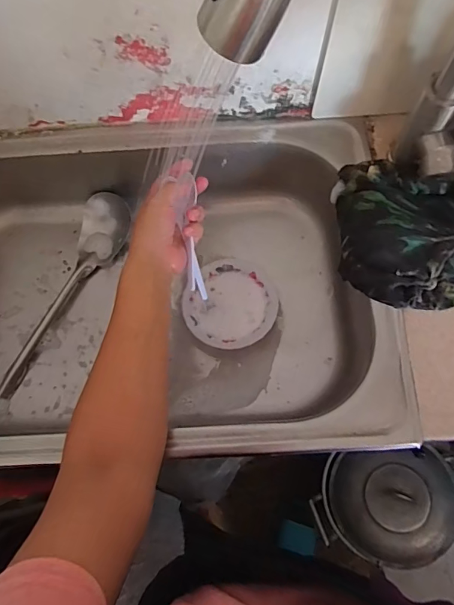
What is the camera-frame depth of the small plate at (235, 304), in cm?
60.6
